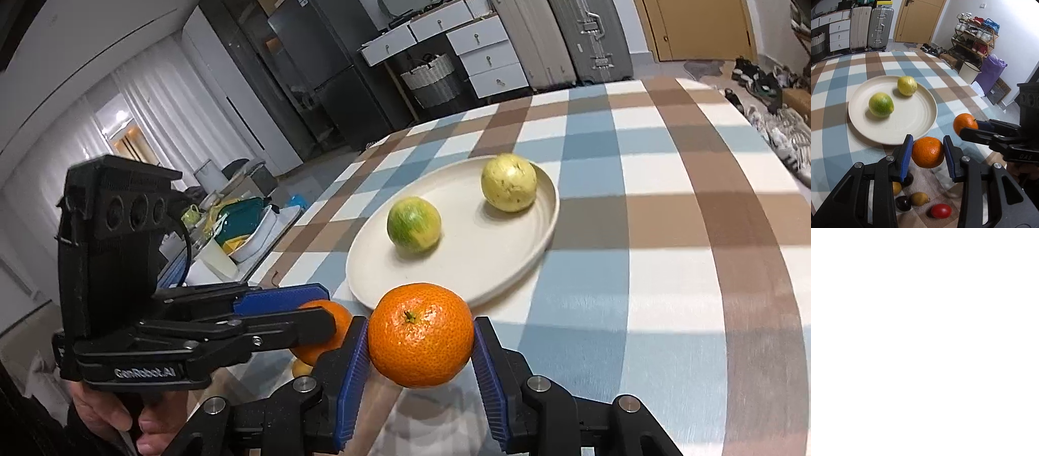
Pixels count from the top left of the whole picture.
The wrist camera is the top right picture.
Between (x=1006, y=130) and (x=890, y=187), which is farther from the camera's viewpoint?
(x=1006, y=130)

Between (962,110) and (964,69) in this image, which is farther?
(964,69)

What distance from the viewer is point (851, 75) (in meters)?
0.27

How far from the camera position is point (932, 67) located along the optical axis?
445 mm

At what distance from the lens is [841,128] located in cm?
17.1

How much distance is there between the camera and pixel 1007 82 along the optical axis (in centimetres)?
114.0

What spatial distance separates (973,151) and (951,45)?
2264 millimetres

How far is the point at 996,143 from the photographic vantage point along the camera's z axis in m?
0.10

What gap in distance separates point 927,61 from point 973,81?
41.02 inches

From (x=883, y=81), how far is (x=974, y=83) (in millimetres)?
1274

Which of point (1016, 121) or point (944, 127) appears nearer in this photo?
point (944, 127)

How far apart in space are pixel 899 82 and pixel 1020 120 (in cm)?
27.9

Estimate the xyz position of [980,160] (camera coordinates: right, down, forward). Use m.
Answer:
(0.130, 0.112, 0.214)

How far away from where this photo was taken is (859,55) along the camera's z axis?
36.6 centimetres

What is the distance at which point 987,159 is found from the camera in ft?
0.72

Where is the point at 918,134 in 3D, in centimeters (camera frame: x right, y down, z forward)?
(-1.3, 4.0, 20.4)

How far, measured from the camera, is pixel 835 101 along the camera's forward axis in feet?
0.66

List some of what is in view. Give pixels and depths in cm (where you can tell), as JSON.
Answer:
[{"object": "cream plate", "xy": [924, 126], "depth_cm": 22.7}, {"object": "checked tablecloth", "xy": [834, 84]}, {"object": "brownish fruit", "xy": [919, 199], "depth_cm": 12.0}, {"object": "green citrus", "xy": [880, 105], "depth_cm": 18.5}, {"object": "dark plum", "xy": [903, 203]}, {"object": "red tomato", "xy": [941, 211]}]
